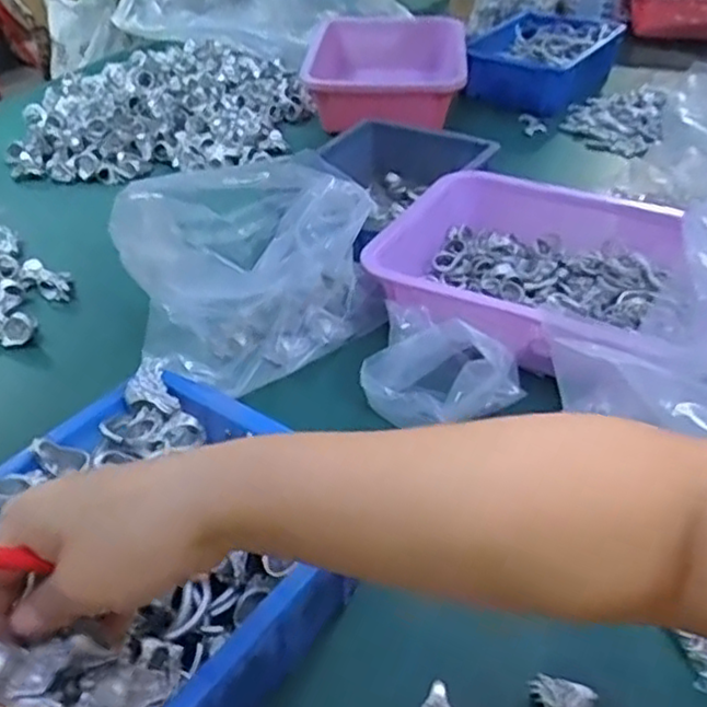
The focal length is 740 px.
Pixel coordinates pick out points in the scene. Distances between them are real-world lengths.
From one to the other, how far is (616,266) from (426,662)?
41.3 centimetres

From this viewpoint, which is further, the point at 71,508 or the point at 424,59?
the point at 424,59

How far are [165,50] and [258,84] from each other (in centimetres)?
20.8

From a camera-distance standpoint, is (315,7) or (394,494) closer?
(394,494)

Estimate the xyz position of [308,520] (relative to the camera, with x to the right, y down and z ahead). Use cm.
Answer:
(-1.8, 6.5, 28.6)

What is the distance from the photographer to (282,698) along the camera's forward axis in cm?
42.4

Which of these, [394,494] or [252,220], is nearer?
[394,494]

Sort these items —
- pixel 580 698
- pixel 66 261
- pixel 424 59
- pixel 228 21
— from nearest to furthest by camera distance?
pixel 580 698, pixel 66 261, pixel 424 59, pixel 228 21

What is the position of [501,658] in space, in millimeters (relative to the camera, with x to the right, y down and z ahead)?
(86, 178, 428)

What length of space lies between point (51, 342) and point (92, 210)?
28.4 centimetres

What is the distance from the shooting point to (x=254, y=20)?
1.340 m

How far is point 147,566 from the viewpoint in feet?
0.923

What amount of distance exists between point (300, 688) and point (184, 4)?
1243mm

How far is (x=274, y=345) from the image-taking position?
2.162 ft

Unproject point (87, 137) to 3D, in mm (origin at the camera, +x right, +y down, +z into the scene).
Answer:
(-349, -283, 966)

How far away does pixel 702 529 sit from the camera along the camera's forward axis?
0.270 m

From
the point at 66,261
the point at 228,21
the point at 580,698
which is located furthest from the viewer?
the point at 228,21

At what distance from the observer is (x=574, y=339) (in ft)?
1.873

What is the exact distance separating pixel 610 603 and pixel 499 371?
11.95 inches

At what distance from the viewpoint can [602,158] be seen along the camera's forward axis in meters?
0.964

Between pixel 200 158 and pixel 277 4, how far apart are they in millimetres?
544

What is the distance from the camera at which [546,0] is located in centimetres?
121.2

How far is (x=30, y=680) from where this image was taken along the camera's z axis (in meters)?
0.300
